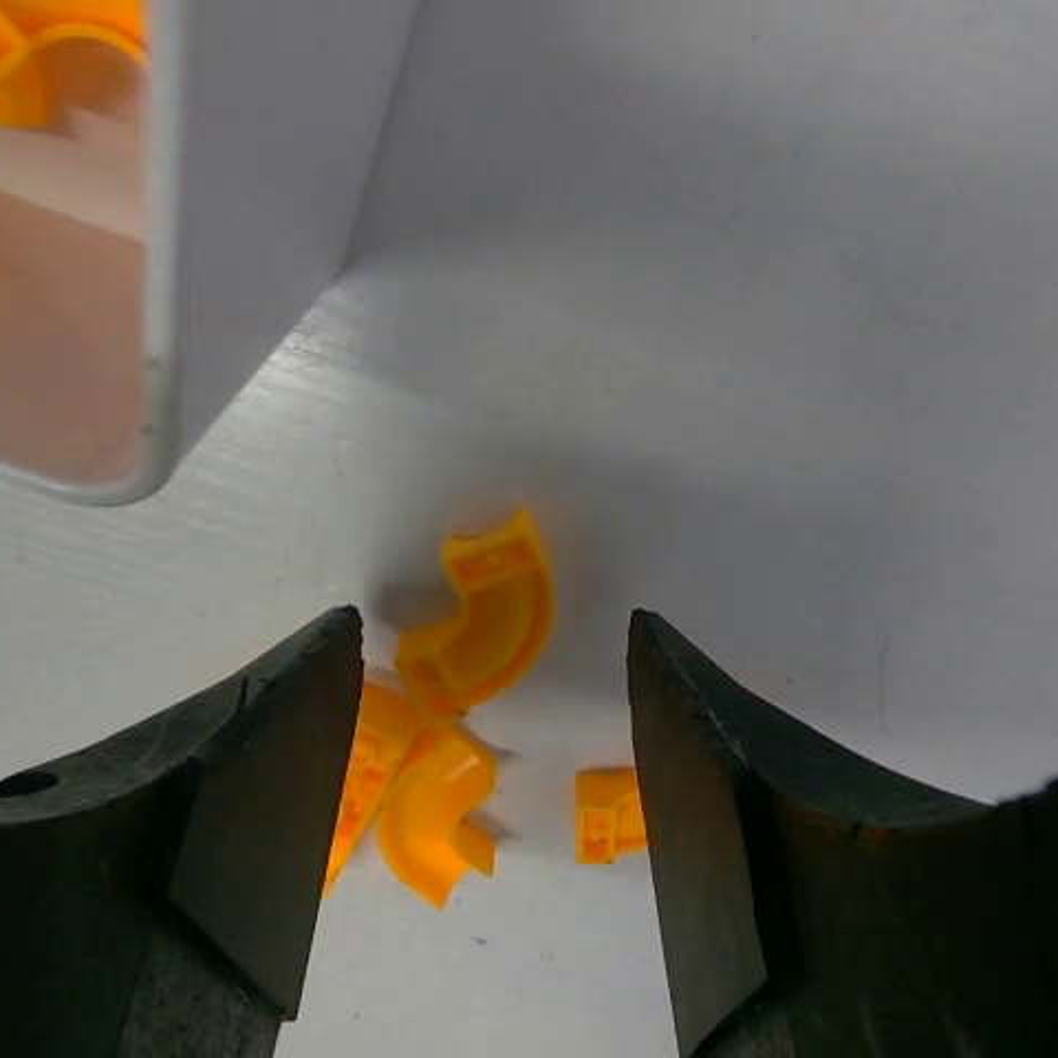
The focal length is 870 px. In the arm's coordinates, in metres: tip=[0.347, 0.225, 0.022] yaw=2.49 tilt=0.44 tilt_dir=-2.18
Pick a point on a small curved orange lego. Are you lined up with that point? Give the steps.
Small curved orange lego: at (605, 794)
Spot straight below the gripper: (494, 610)
Offset right in the picture ≈ 0.022 m
Offset up in the picture ≈ -0.041 m
Picture right, in the arm's axes = (cos(yaw), sin(yaw)) = (cos(2.49), sin(2.49)) = (-0.795, 0.606)
Picture up, in the arm's axes = (-sin(yaw), cos(yaw)) = (-0.606, -0.795)
Move = offset right × picture right + offset up × picture up = 0.022 × (-0.795, 0.606) + (-0.041) × (-0.606, -0.795) = (0.007, 0.046) m
New position = tip + move = (0.347, 0.225) + (0.007, 0.046) = (0.354, 0.271) m
Distance to move = √(0.007² + 0.046²) = 0.047 m
Lined up (within 0.02 m)? 0.047 ≥ 0.02, so no
